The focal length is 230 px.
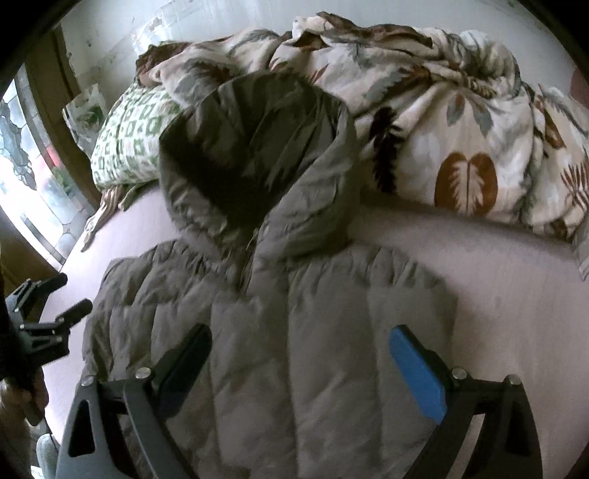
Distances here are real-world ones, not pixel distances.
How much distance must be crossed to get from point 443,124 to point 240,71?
0.360 meters

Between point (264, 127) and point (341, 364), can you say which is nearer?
point (341, 364)

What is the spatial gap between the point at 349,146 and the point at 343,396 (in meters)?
0.247

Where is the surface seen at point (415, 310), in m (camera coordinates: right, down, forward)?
(0.101, 0.044, 0.174)

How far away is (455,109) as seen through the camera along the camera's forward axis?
0.235 metres

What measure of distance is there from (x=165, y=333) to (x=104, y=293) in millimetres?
139

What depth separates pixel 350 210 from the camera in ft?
0.917

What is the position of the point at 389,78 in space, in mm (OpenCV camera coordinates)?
(140, -276, 246)

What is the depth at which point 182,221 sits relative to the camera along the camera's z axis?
30.4cm

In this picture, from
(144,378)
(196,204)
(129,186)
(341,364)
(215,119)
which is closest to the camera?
(144,378)

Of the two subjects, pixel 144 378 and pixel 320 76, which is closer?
pixel 144 378

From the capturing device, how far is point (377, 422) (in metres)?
0.131

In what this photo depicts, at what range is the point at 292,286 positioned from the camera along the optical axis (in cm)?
27.1

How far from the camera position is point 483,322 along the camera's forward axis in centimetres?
21.7

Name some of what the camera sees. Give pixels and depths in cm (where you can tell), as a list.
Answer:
- grey puffer jacket (295,332): 18.2 cm
- window (22,166)
- pale bed sheet (515,295)
- rumpled leaf-print blanket (460,129): 24.2 cm

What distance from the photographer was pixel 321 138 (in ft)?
0.838

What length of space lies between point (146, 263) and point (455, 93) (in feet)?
1.816

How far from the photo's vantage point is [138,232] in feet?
1.348
